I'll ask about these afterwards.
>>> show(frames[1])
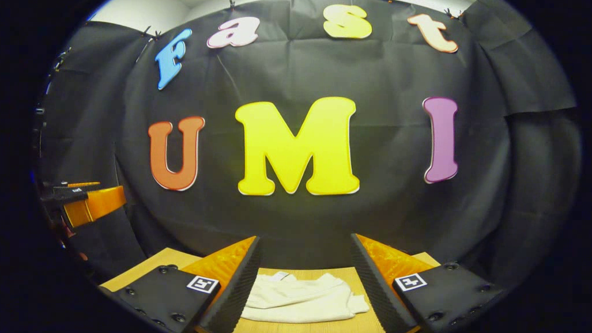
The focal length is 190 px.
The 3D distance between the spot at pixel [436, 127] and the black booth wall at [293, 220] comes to 56.3 centimeters.
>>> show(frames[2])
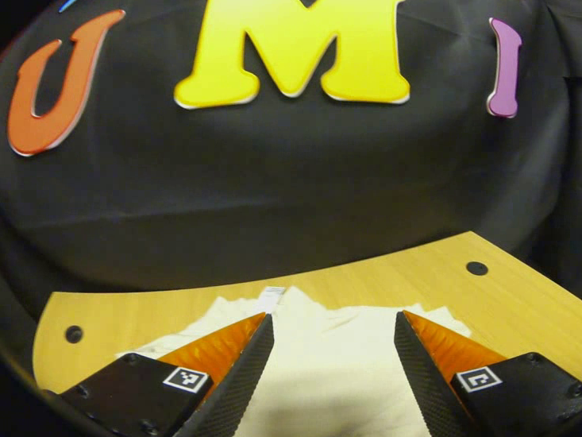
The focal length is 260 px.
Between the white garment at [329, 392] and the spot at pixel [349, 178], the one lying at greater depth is the spot at pixel [349, 178].
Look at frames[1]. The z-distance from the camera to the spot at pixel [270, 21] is 53.4 centimeters.
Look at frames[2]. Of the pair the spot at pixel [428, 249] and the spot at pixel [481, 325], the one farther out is the spot at pixel [428, 249].
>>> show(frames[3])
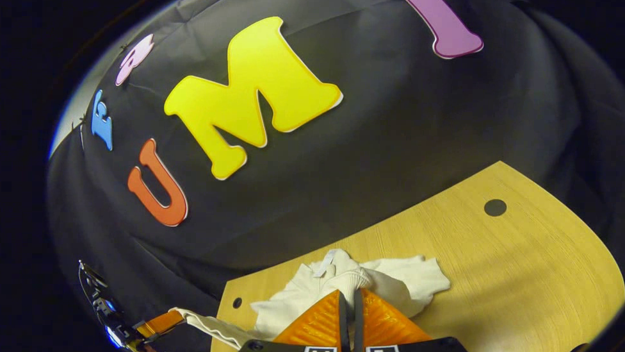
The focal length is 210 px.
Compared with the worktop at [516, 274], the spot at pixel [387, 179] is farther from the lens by 28.0 centimeters.
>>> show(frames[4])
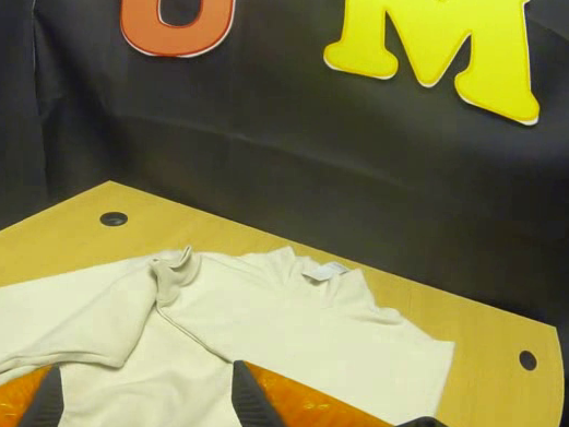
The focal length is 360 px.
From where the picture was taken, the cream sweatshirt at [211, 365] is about 35.6 centimeters away.
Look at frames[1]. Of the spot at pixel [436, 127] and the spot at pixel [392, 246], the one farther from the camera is the spot at pixel [392, 246].
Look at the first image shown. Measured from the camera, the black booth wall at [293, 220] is 54.4 centimeters away.
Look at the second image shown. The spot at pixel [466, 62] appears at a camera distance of 32.1 centimeters.
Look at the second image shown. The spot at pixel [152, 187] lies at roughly 36.1 centimeters from the camera.
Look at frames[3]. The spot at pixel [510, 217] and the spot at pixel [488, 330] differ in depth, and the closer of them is the spot at pixel [488, 330].
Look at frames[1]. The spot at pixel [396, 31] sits 46.5 centimeters from the camera.
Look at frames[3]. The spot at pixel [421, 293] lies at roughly 27.6 centimeters from the camera.
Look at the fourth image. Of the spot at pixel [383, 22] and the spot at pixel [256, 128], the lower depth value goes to the spot at pixel [383, 22].
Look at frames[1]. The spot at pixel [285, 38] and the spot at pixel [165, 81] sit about 56.2 centimeters from each other.
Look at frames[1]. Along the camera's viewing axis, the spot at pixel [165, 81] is 58.6 centimeters out.
